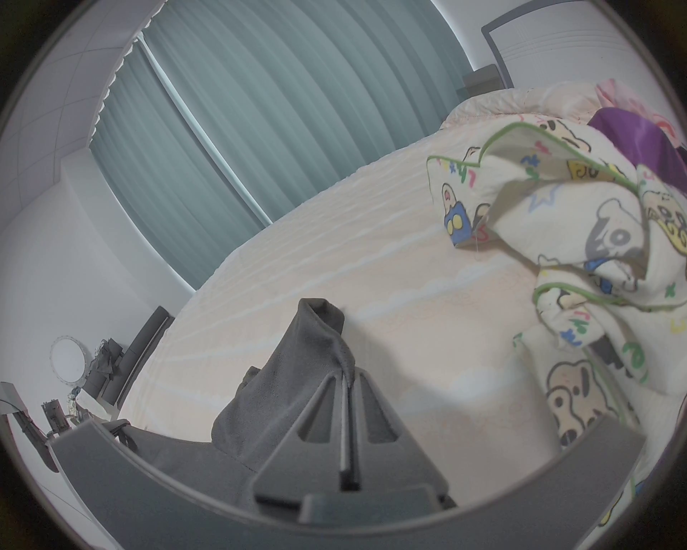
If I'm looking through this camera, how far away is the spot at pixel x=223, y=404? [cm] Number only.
15.7
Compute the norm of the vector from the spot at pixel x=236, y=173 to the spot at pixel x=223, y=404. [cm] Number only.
149.3
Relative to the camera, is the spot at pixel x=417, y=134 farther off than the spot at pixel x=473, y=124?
Yep
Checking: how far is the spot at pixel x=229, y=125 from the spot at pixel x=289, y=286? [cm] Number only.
142.1
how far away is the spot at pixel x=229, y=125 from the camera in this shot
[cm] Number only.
92.7
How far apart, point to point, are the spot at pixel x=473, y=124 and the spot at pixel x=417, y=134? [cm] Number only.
61.5
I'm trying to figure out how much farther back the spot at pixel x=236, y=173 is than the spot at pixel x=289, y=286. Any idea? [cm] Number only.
87.8
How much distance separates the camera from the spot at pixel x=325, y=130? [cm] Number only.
97.7
